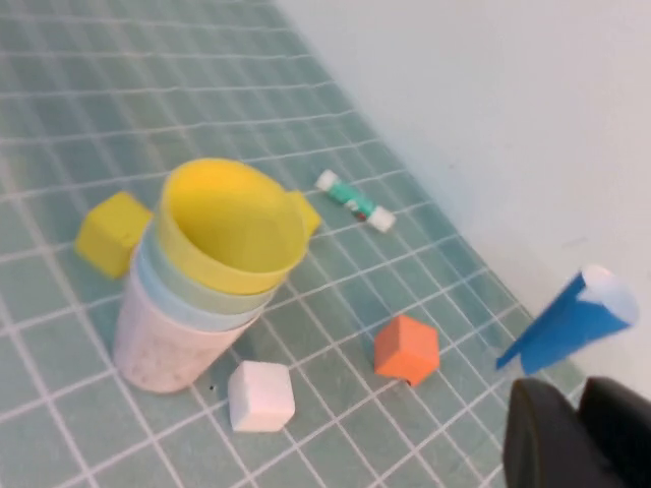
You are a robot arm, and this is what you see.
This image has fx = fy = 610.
In terms of distance from the camera, does the point at 16,446 exceed the point at 366,263?
Answer: No.
How far is the point at 16,446 to the point at 366,263?
Answer: Best guess: 301 mm.
For this image, determine the depth of the point at 261,210.
Answer: Its depth is about 323 mm.
Taking depth into account, what's the distance between the point at 294,138 and the point at 22,261?
Answer: They're about 291 mm apart.
Work out how far the point at 114,314 is from the camera's viewpoint.
Answer: Estimated at 379 mm.
What distance separates the point at 261,210 from the point at 114,314?
Answer: approx 126 mm
Taking 520 mm as the threshold, is the point at 22,261 beyond it from the camera?
Answer: No.
How far off is the point at 409,254 from whoever took this picture?
Answer: Looks like 562 mm.
